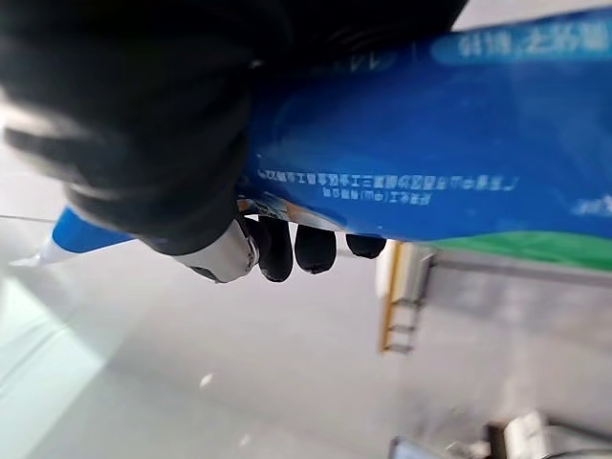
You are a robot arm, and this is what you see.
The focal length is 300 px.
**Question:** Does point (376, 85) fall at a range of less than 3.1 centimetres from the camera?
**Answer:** no

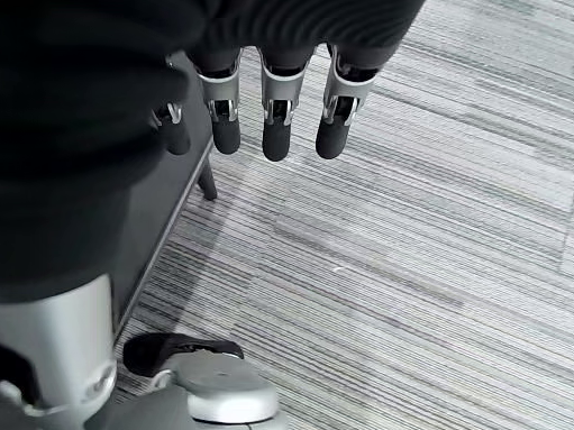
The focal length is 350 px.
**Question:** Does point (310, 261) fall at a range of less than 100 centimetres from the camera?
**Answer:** yes

